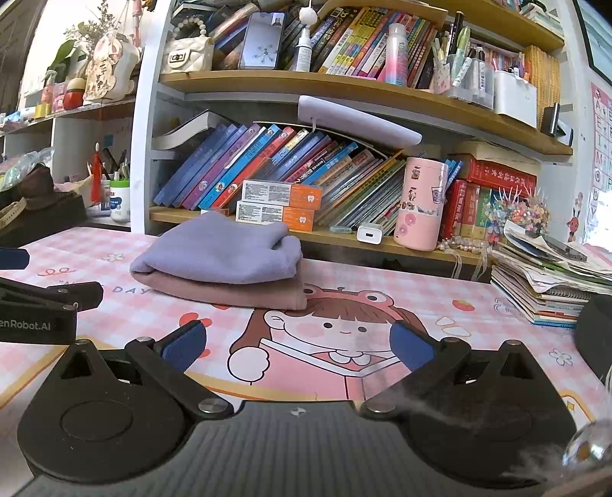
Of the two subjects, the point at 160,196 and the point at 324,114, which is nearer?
the point at 324,114

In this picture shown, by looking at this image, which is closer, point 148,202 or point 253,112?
point 148,202

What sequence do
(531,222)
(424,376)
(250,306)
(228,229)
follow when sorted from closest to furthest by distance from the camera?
1. (424,376)
2. (250,306)
3. (228,229)
4. (531,222)

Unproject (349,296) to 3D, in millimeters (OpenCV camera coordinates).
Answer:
(70, 54, 368)

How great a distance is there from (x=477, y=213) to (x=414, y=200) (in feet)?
0.819

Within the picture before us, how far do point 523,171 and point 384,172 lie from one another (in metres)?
0.354

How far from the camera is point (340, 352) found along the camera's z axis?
0.815ft

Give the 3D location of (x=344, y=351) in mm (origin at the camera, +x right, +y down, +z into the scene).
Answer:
(45, 89, 251)

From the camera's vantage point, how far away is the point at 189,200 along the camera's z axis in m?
0.583

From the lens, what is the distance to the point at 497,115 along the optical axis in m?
0.393

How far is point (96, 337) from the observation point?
0.689 feet

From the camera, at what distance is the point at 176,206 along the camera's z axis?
59.1 cm

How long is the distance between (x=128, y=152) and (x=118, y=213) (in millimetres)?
264

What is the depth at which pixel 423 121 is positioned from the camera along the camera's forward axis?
0.515 m

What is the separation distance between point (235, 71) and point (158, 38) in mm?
195

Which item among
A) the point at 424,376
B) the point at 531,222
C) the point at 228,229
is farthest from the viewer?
the point at 531,222

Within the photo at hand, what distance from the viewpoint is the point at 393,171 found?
521 millimetres

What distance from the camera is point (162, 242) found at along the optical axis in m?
0.325

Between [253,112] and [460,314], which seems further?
[253,112]

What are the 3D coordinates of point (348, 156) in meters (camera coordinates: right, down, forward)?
(0.102, -0.190, 0.525)

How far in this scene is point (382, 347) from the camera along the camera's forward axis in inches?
10.20

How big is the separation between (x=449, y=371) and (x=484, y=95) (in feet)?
1.781

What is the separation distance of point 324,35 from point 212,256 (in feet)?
1.657
